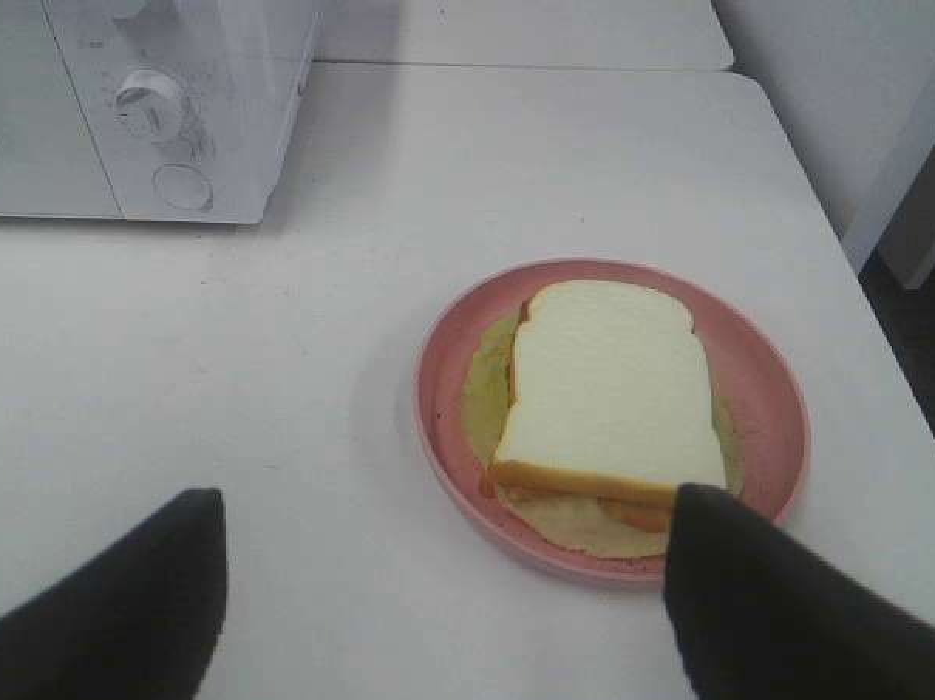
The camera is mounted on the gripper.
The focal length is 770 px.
The gap from the gripper tips to the round button at <181, 186> is around 43 cm.
Compared with the fingertips, the sandwich at <594, 408> sits off to the side by 8 cm to the right.
With respect to the gripper tips, the lateral displacement of the pink plate at <765, 400> is 18 cm to the right.
The pink plate at <765, 400> sits 42 cm from the camera.
The straight-line distance between the gripper tips and the microwave at <102, 108> is 42 cm.
To be level with the sandwich at <594, 408>, the gripper must still advance 23 cm.
